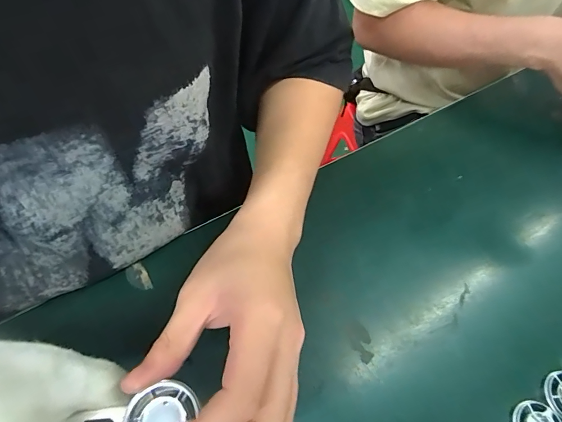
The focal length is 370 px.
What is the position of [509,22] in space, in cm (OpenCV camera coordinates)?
(26.1, -21.5, 41.8)

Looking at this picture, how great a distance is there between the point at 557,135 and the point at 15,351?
0.587 metres

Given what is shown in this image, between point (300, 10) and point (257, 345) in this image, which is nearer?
point (257, 345)

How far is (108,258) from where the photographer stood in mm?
300

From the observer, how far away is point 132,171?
28.0 cm

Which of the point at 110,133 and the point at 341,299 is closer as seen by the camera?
the point at 110,133

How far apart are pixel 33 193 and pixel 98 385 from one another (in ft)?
0.395

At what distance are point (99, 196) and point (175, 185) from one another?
6.4 cm

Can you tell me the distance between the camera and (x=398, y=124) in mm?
663

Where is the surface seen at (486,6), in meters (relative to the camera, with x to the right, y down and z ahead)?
(0.265, -0.262, 0.472)

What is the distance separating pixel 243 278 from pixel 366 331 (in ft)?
0.526

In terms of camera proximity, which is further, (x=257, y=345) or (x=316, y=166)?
(x=316, y=166)

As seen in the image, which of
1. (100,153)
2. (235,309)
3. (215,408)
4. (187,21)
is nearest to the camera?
(215,408)

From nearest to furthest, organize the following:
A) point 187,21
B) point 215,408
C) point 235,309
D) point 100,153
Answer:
point 215,408, point 235,309, point 187,21, point 100,153

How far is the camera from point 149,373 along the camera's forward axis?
0.195 meters

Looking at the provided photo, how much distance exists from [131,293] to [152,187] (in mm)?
95

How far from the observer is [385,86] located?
643 millimetres

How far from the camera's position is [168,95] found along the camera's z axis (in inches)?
9.12

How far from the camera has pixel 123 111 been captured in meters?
0.219

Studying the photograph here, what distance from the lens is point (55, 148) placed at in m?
0.220

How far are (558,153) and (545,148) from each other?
1.5cm

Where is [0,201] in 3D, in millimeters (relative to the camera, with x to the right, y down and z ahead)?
(-159, -5, 217)

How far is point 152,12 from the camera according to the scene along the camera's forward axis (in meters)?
0.195
